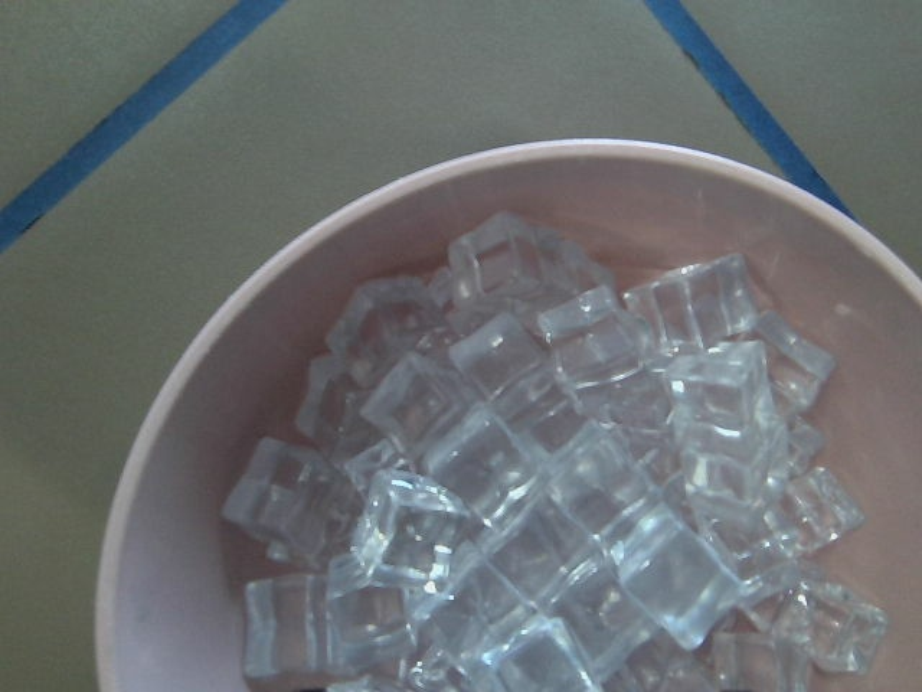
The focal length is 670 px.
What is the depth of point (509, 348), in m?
0.18
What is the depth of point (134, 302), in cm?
22.4
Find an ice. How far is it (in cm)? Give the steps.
Pixel: (696, 306)
Edge pixels: (647, 320), (749, 293)
Apparent size = √((749 - 647)² + (320 - 293)²) = 106 px
Real size ≈ 2.6 cm
Depth = focal length · real size / apparent size = 670 · 2.6 / 106 = 16.4 cm
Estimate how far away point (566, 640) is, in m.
0.18
